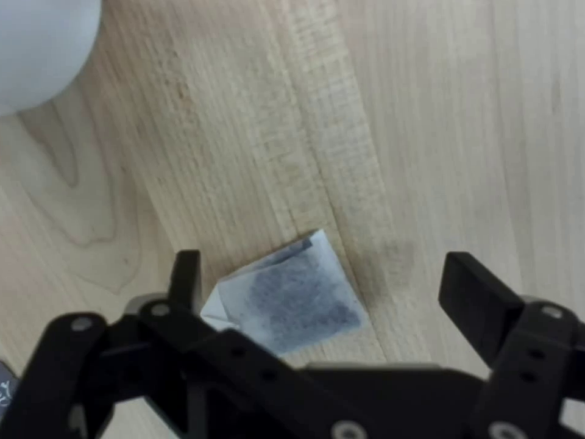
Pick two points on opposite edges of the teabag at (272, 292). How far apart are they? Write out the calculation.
Real size ≈ 4.1 cm
Edge pixels: (255, 260), (301, 347)
Size in pixels = sqrt((301 - 255)^2 + (347 - 260)^2) = 98 px
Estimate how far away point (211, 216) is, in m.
0.170
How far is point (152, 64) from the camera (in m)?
0.152
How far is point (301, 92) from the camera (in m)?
0.155
